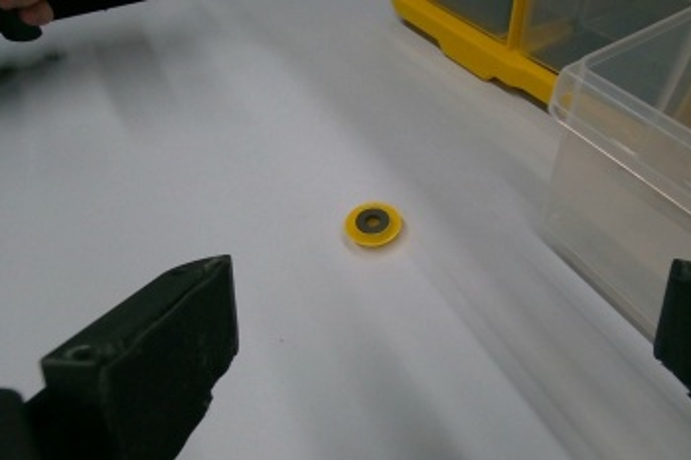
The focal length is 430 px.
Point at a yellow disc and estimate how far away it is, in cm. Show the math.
Position in the image: (376, 222)
Opposite edges: (346, 224), (401, 224)
Size in pixels = 401 - 346 = 55 px
Real size ≈ 2.9 cm
Depth = focal length × real size / size in pixels = 430 × 2.9 / 55 = 22.7 cm
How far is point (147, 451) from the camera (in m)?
0.06
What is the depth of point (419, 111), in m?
0.29
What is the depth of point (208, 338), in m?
0.08
